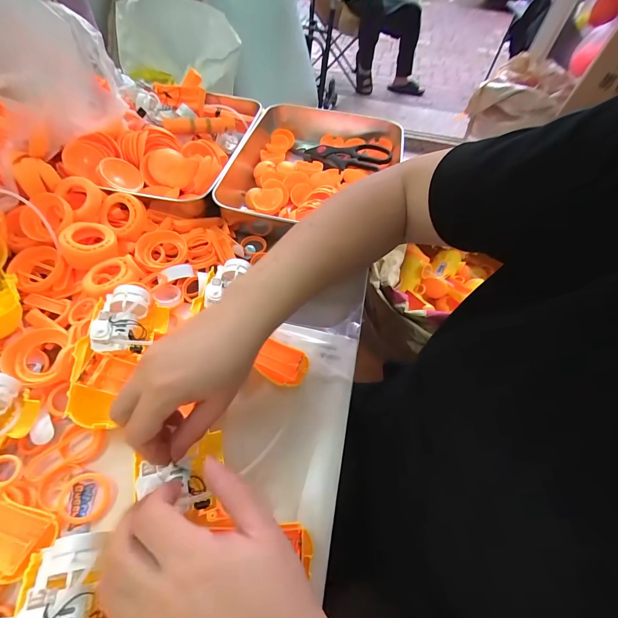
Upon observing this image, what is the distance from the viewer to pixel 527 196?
9.37 inches

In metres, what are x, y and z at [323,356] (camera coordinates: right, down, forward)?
(0.015, 0.051, 0.350)

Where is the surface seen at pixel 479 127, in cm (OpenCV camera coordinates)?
(85.8, -91.5, 164.4)

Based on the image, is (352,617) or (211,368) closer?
(211,368)

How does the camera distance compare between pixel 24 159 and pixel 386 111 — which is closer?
pixel 24 159

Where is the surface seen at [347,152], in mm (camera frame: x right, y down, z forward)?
(64, -263, 544)

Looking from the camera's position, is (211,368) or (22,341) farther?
(22,341)

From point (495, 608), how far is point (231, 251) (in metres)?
0.414

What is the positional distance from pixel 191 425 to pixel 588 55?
7.947 feet

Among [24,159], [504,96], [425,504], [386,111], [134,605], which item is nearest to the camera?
[134,605]

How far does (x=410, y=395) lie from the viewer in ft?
1.125

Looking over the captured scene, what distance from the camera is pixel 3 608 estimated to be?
0.729 ft

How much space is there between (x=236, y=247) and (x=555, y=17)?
2158 millimetres

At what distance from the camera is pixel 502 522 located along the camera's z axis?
277 mm

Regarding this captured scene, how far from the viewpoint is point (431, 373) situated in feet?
1.121

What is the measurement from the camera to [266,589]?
0.548 feet

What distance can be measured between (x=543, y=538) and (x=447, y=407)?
0.118m

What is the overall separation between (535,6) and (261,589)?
2.445 metres

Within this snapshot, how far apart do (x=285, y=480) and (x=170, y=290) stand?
0.241m

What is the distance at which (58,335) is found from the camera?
1.061 feet

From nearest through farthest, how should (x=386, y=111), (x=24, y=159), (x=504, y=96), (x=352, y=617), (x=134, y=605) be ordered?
(x=134, y=605)
(x=352, y=617)
(x=24, y=159)
(x=504, y=96)
(x=386, y=111)

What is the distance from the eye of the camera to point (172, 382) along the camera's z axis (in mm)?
204

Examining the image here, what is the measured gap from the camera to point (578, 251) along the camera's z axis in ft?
0.832
